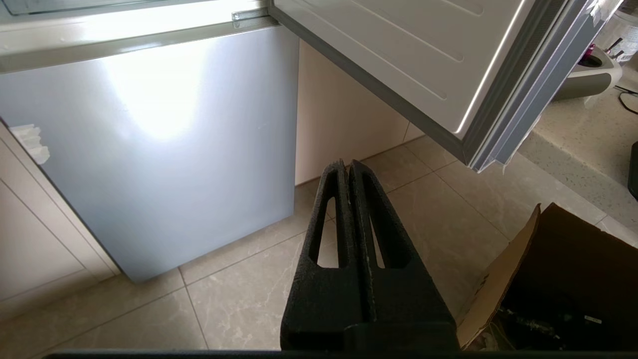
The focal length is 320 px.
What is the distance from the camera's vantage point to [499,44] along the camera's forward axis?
0.34 m

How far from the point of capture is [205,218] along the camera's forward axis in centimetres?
103.5

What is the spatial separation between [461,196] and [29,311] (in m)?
1.67

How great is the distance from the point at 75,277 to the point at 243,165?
65.9 centimetres

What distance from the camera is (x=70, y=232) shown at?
90.1cm

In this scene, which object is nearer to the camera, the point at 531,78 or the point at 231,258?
the point at 531,78

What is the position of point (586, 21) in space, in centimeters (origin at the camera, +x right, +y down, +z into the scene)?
(26.0, -15.4, 31.4)

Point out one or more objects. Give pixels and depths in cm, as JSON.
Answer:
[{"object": "cardboard box", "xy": [558, 278], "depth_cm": 102.4}, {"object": "open fridge door", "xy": [423, 55], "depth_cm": 43.2}]

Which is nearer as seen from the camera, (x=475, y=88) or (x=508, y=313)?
(x=475, y=88)

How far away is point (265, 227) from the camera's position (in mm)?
1285

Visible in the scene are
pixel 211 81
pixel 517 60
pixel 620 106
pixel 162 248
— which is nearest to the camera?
pixel 517 60

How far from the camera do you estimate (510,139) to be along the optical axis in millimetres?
416

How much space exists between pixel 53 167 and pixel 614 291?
146.1 cm

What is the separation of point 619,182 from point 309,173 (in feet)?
3.34

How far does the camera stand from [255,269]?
116.8 centimetres

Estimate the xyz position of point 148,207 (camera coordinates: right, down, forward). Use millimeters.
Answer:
(-471, 77, 884)

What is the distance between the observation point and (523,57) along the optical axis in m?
0.33

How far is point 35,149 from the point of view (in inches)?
24.98
